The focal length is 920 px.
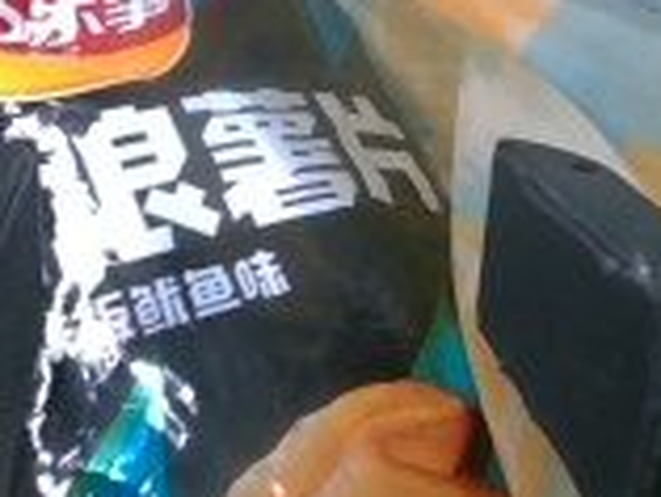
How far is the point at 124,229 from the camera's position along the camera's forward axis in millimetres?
139

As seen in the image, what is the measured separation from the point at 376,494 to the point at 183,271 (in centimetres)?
4.6

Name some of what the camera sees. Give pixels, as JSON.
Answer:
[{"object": "tote cloth", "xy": [604, 2]}, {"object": "chip bag", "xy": [221, 200]}]

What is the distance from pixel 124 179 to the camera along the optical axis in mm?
145

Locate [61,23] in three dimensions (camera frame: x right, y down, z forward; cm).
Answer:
(-5.0, -4.2, 16.2)

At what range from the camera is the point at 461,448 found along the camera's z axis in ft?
0.365

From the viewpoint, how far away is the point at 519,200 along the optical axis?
91mm

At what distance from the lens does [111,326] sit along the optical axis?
0.395 feet

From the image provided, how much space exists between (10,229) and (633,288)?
0.168ft

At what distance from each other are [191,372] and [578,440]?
4.9 cm

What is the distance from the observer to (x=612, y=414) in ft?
0.269

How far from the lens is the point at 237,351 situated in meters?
0.124

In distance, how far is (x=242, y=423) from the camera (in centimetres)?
11.8

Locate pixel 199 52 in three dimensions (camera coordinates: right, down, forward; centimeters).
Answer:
(-2.4, -3.5, 16.2)

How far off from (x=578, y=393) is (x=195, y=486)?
54mm
